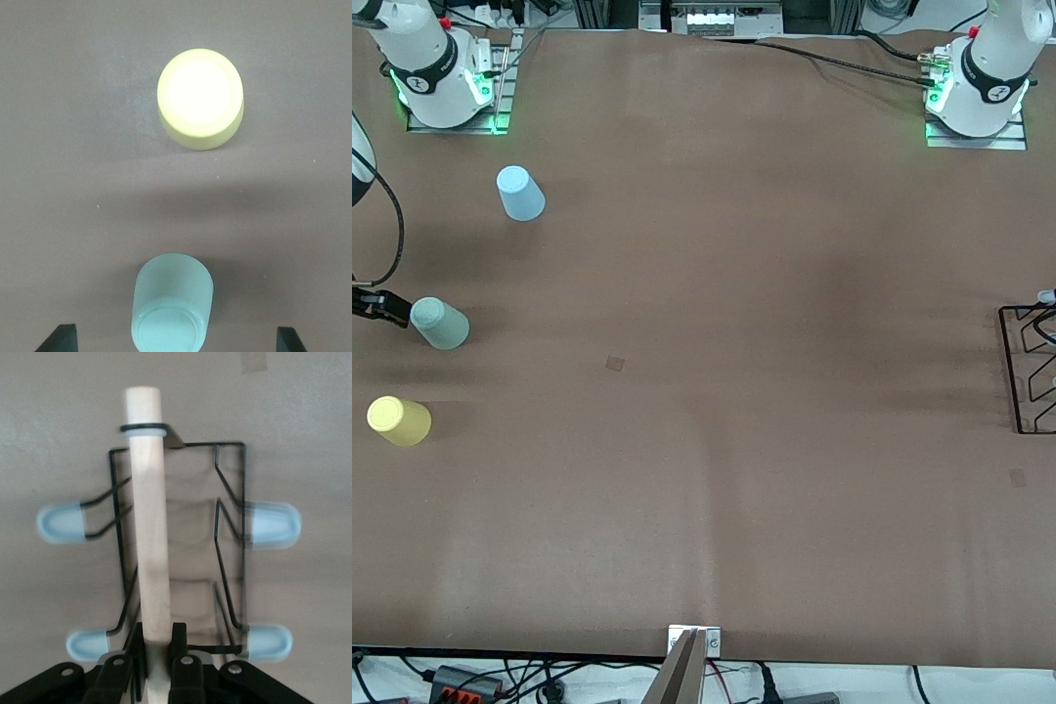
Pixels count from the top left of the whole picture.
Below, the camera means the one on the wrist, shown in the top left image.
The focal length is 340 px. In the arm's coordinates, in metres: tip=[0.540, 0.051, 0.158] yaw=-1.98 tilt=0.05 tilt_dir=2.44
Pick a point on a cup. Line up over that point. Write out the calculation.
Cup: at (172, 306)
Where the gripper would land: (191, 247)
Gap right in the image ≈ -0.013 m
Gap up in the image ≈ -0.024 m
Image right, in the arm's axes = (cos(yaw), sin(yaw)) = (cos(-1.98), sin(-1.98)) = (-0.398, -0.917)
Image up, in the arm's axes = (-sin(yaw), cos(yaw)) = (0.917, -0.398)
Move = gap right × image right + gap up × image up = -0.013 × (-0.398, -0.917) + (-0.024) × (0.917, -0.398) = (-0.017, 0.021) m
New position = tip + move = (0.540, 0.051) + (-0.017, 0.021) = (0.523, 0.072) m
Distance to move = √((-0.017)² + 0.021²) = 0.027 m
Lined up to begin with (within 0.02 m)? 0.027 ≥ 0.02, so no
